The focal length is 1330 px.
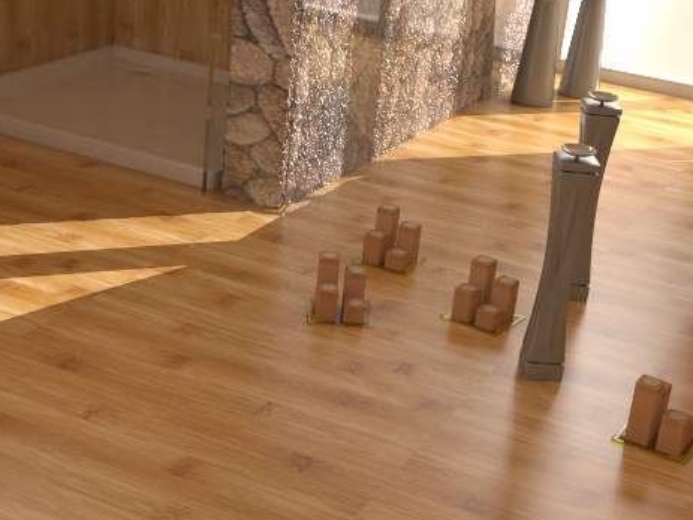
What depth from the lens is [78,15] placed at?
14.7ft

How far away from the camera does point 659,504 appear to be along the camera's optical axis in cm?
229

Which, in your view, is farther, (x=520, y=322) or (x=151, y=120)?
(x=151, y=120)

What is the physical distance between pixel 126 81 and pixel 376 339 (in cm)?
193

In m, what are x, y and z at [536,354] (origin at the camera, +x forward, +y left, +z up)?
(2.66, -0.38, -0.19)

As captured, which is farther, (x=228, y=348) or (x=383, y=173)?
(x=383, y=173)

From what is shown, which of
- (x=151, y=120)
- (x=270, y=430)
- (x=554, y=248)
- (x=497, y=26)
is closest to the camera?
(x=270, y=430)

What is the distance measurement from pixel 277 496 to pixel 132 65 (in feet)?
8.82

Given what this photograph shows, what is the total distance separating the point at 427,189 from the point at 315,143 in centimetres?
42

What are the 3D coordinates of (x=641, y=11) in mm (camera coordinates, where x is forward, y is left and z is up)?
(4988, -1100, 927)

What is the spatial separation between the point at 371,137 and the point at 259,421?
153 cm

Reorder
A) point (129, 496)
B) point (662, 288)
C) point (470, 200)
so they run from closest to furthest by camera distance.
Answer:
point (129, 496) < point (662, 288) < point (470, 200)

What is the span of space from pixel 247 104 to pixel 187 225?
345mm

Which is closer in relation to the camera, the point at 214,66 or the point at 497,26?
the point at 214,66

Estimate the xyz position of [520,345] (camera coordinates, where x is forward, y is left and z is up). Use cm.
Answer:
(282, -37, -18)

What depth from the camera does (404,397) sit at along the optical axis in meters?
2.55

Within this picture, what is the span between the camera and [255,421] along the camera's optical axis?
2408 mm

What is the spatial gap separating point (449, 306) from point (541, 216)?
2.35ft

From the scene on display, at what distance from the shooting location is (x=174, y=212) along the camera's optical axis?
3351mm

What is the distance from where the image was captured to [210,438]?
2338 mm

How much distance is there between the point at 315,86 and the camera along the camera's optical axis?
11.0ft

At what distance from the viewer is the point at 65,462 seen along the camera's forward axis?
2216mm

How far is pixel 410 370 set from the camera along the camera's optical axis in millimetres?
2662
